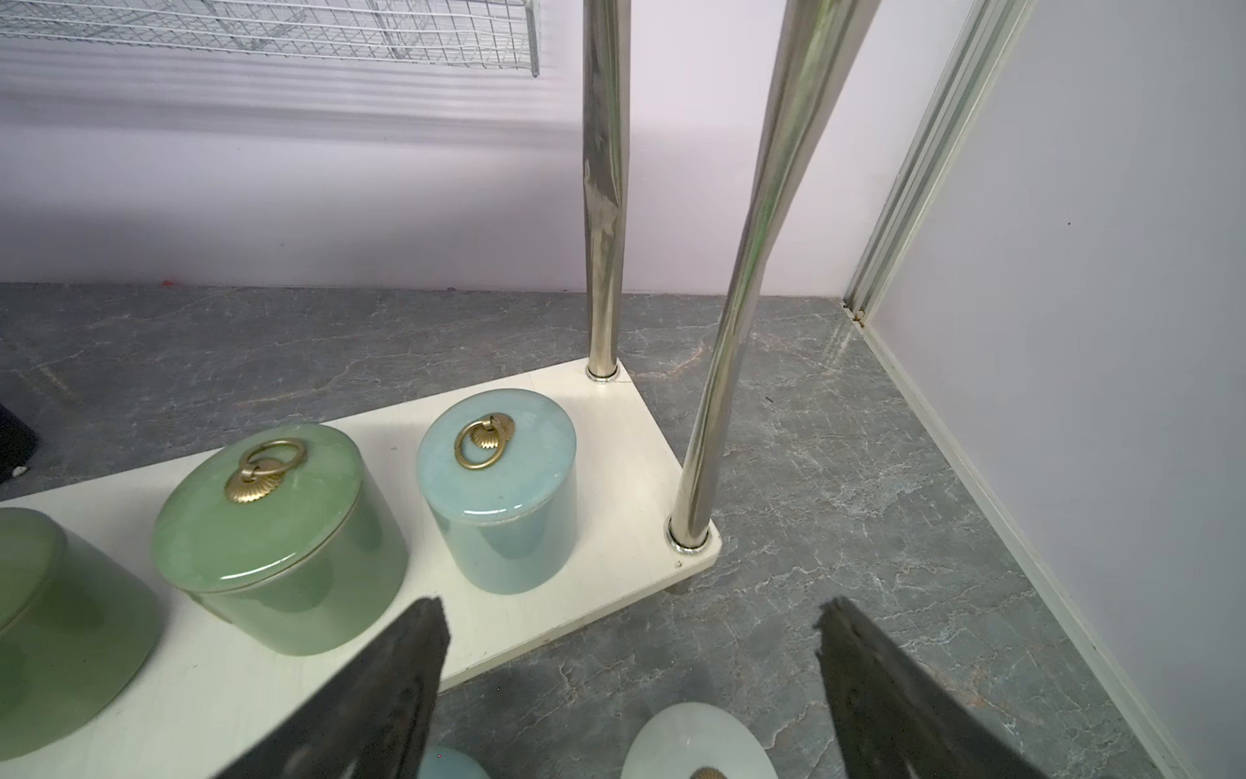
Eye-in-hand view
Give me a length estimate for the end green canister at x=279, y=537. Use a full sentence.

The longest side of the end green canister at x=279, y=537 is approximately 4.3 in.

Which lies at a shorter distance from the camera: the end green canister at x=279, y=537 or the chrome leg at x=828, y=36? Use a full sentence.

Measured from the camera, the closer of the end green canister at x=279, y=537 and the chrome leg at x=828, y=36 is the chrome leg.

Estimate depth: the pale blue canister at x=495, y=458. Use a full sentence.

Judging by eye, the pale blue canister at x=495, y=458 is 8.2 in from the camera.

